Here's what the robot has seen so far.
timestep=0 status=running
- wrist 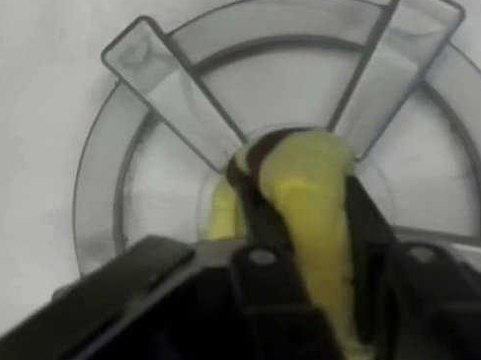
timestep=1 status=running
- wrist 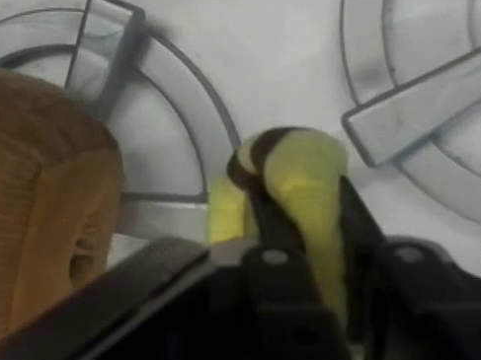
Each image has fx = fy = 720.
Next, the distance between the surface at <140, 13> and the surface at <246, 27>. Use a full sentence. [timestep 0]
The distance separating the surface at <140, 13> and the surface at <246, 27> is roughly 0.036 m.
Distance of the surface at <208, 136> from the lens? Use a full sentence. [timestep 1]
The surface at <208, 136> has a depth from the camera of 0.240 m.
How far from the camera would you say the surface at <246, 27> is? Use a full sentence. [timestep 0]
Judging by eye, the surface at <246, 27> is 0.208 m from the camera.
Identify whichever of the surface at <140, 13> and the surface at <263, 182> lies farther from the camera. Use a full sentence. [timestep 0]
Of the two, the surface at <140, 13> and the surface at <263, 182>, the farther is the surface at <140, 13>.
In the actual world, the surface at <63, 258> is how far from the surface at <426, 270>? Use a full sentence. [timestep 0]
The Euclidean distance from the surface at <63, 258> to the surface at <426, 270> measures 0.132 m.
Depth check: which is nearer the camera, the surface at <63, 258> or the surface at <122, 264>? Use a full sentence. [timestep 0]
Of the surface at <122, 264> and the surface at <63, 258>, the one nearer the lens is the surface at <122, 264>.
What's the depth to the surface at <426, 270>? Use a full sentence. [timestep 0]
In camera coordinates, the surface at <426, 270> has a depth of 0.128 m.
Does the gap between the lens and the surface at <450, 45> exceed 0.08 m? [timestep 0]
Yep
